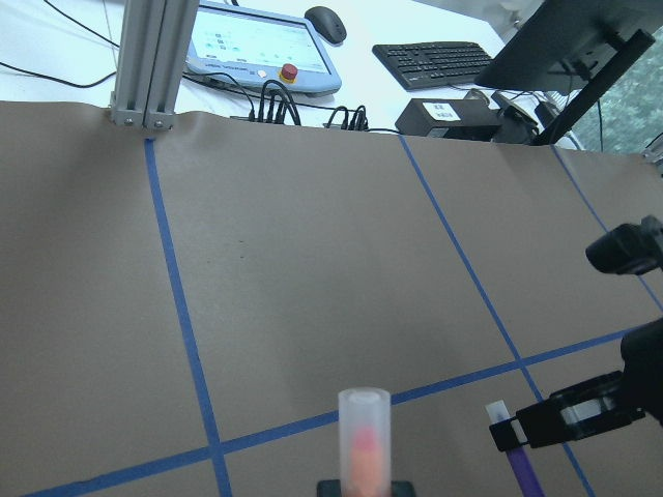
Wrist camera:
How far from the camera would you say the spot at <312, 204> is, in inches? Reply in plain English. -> From the viewpoint of this photo, the spot at <312, 204> is 23.9 inches away.
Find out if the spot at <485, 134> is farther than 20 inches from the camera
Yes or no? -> Yes
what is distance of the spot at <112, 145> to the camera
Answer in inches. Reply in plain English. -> Looking through the camera, the spot at <112, 145> is about 20.6 inches away.
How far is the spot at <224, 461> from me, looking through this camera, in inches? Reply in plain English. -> The distance from the camera to the spot at <224, 461> comes out to 15.0 inches.
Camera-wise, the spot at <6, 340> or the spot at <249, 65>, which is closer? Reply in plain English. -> From the camera's viewpoint, the closer of the spot at <6, 340> and the spot at <249, 65> is the spot at <6, 340>.
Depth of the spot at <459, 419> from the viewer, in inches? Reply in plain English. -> The spot at <459, 419> is at a depth of 19.9 inches.
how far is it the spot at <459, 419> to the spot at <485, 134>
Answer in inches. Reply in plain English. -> The vector from the spot at <459, 419> to the spot at <485, 134> has a length of 28.5 inches.
